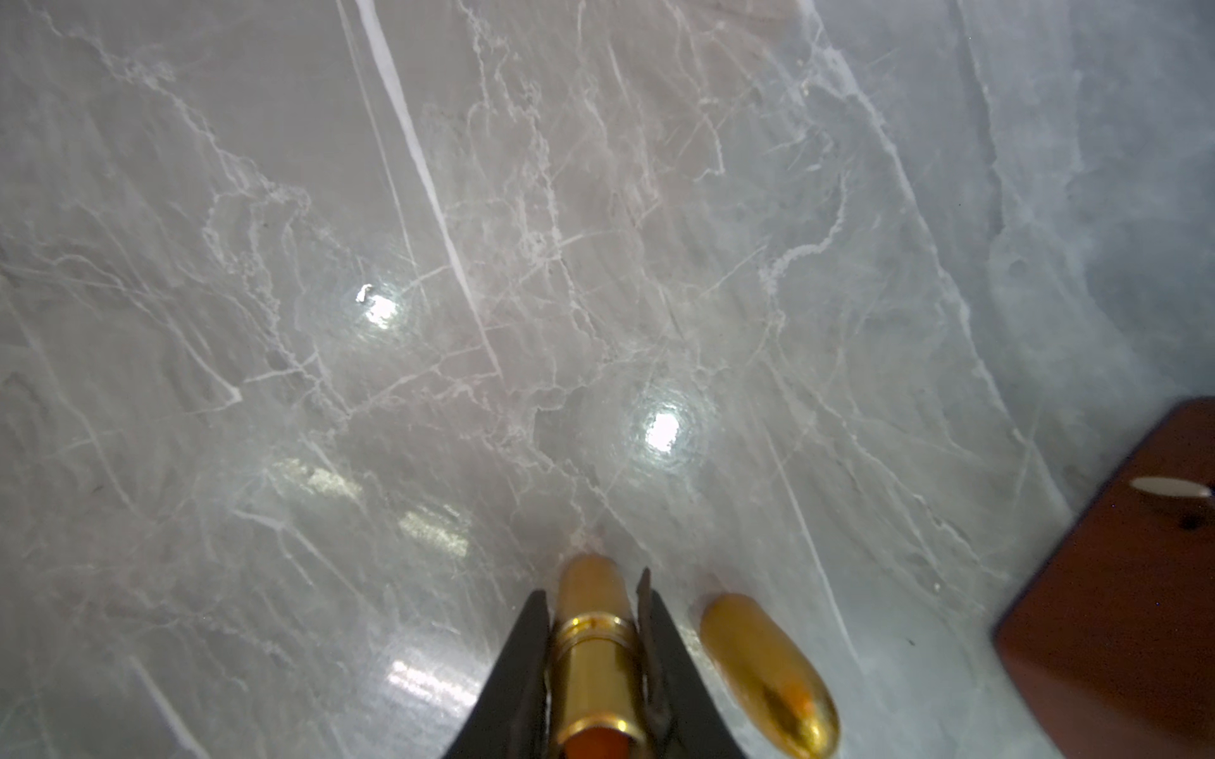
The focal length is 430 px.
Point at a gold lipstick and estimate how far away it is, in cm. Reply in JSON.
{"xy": [591, 670], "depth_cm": 7.0}
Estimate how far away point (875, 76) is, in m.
0.133
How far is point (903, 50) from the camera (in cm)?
13.5
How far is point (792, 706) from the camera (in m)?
0.084
